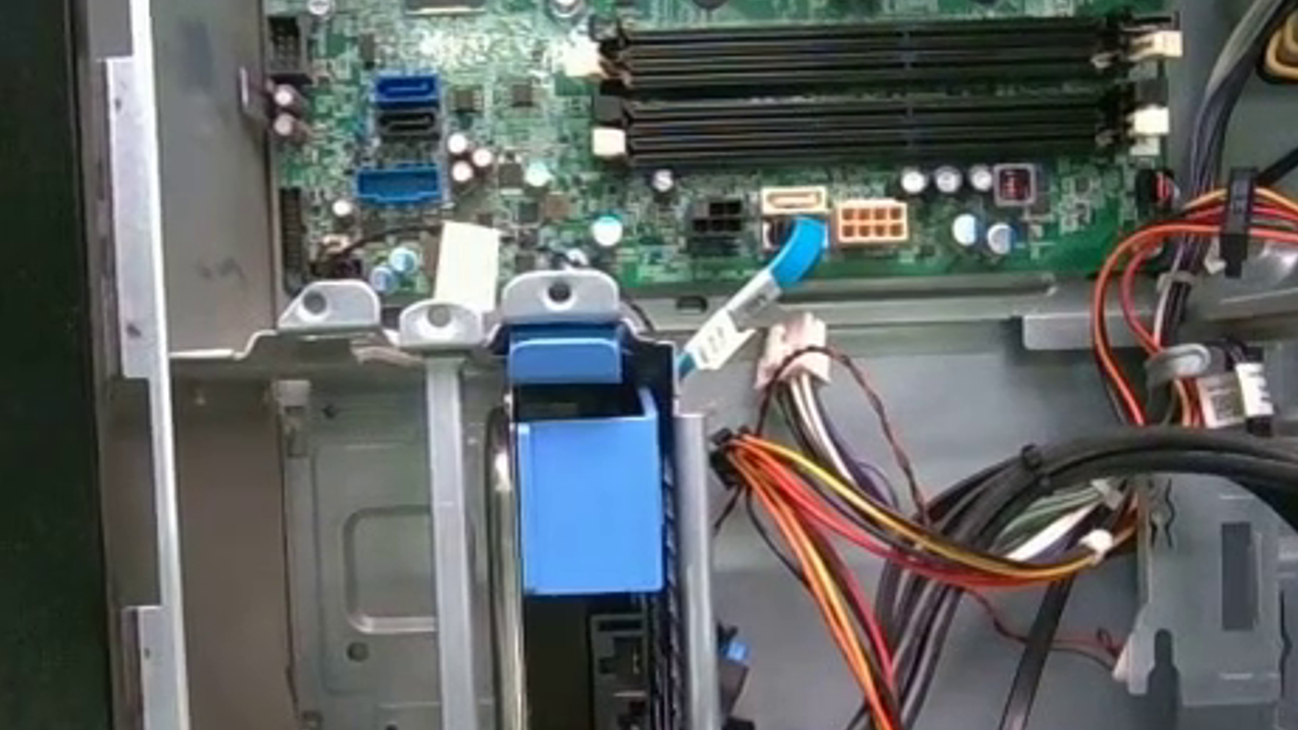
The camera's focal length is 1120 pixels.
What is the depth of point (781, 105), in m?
0.31
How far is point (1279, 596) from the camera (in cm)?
27.2
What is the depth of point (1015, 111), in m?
0.30
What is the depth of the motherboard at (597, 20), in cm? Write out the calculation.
Real span ≈ 24.3 cm
Opposite edges: (268, 23), (1160, 15)
Span in pixels = √((1160 - 268)² + (23 - 15)²) = 892 px
Distance = focal length × real span / span in pixels = 1120 × 24.3 / 892 = 30.5 cm
